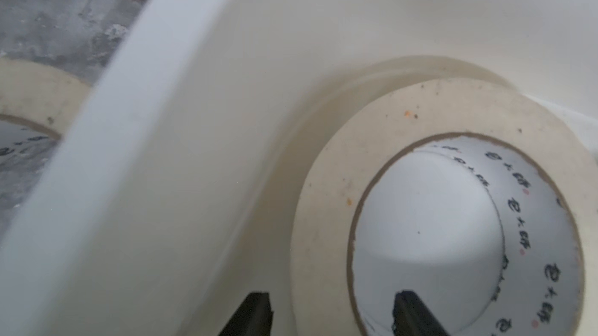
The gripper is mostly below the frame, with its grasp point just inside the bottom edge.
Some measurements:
### pointing at the tape roll at pixel [564, 250]: required horizontal and vertical move
No need to be exact.
To face the tape roll at pixel [564, 250] head-on, the hand should translate 0.08 meters to the right and 0.01 meters up.

